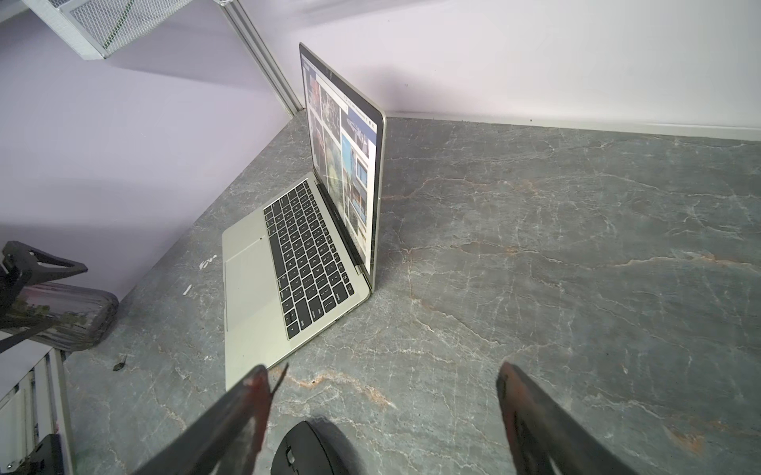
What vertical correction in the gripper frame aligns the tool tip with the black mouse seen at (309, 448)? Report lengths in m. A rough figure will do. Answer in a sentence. Move 0.20 meters down.
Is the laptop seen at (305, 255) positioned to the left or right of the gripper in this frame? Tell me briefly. Easy: left.
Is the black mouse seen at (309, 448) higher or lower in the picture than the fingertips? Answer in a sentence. In the picture, the black mouse seen at (309, 448) appears lower than the fingertips.
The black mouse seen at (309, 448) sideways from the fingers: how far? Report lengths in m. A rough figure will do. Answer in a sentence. My estimate is 0.07 meters to the left.
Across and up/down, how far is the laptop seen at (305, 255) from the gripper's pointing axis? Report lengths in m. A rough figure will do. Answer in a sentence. It's 0.12 meters to the left and 0.13 meters down in the gripper's frame.
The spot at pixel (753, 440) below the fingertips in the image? Yes.
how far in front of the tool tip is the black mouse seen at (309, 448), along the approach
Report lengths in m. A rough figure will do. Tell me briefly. Approx. 0.08 meters.
